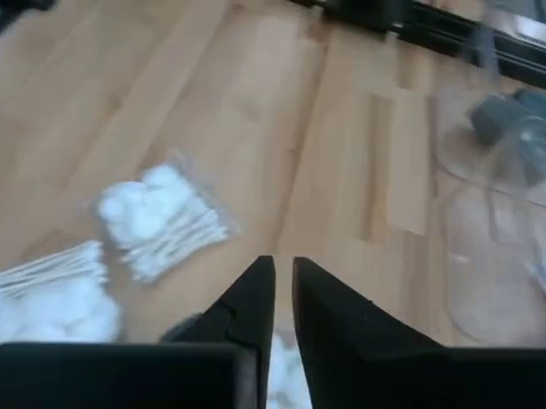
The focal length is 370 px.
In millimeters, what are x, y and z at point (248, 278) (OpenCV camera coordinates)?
(-6, 18, 87)

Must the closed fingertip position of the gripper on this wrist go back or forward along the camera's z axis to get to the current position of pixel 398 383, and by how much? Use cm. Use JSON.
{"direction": "back", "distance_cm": 6.2}

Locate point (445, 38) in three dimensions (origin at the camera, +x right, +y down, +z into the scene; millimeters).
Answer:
(237, -230, 517)

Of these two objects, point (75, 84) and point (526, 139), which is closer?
point (75, 84)

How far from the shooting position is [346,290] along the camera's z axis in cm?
8.2

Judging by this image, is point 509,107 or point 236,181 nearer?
point 236,181

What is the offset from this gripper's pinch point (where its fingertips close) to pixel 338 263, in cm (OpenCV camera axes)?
(5.1, 3.1, 21.1)

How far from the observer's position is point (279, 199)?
0.339m

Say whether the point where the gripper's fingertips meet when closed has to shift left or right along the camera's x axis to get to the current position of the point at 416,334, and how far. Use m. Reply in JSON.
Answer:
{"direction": "right", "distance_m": 0.019}

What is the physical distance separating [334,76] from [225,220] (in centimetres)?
24.4

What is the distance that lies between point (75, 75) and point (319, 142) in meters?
0.256

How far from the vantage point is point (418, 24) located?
51.5 cm

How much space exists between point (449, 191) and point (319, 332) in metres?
0.360

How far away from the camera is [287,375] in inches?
9.60

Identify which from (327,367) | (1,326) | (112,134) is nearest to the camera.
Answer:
(327,367)

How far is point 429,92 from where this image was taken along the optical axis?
0.472 meters

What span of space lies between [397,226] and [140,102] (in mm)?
278

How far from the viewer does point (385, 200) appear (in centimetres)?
36.7

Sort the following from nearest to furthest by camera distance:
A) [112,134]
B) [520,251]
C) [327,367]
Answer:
[327,367], [112,134], [520,251]

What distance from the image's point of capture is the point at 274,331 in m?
0.274

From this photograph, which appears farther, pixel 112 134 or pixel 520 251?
pixel 520 251

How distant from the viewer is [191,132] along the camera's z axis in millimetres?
355

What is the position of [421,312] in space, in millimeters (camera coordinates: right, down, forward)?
(125, 91, 314)

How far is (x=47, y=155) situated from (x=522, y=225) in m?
0.466

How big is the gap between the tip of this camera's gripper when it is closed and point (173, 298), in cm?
18.9

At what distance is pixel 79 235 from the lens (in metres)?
0.280

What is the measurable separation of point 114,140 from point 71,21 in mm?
180
